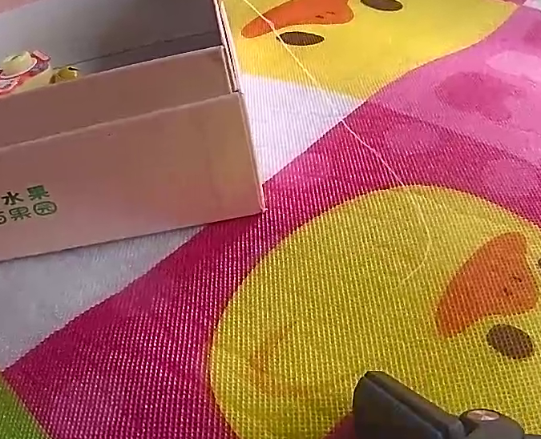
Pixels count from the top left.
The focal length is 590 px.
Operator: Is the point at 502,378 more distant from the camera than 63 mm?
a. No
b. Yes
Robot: b
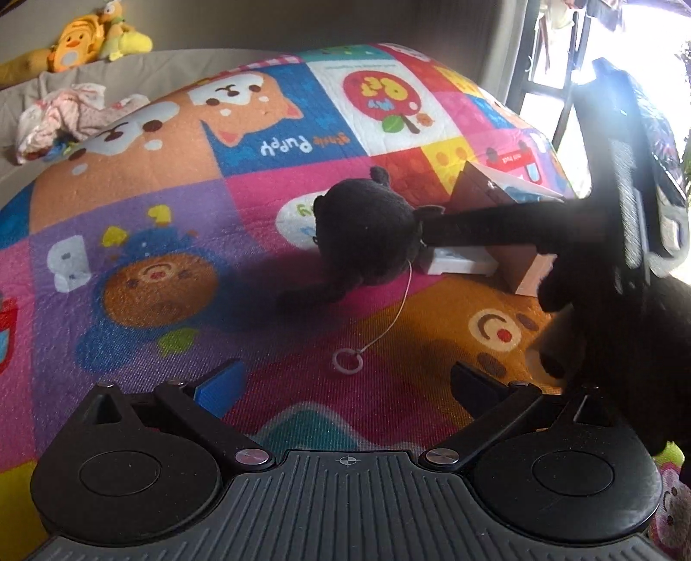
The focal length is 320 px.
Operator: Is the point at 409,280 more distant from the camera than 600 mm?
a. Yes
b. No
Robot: b
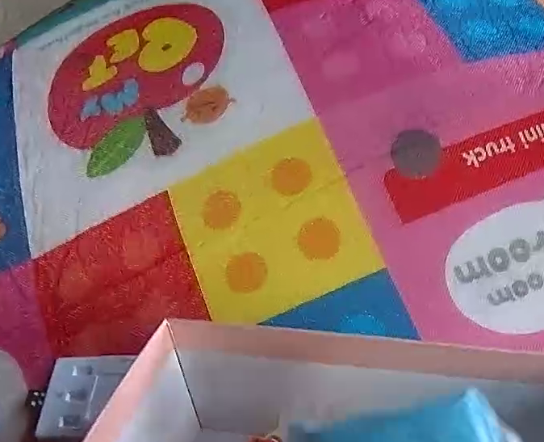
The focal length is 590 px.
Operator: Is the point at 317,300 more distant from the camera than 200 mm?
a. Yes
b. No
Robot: a
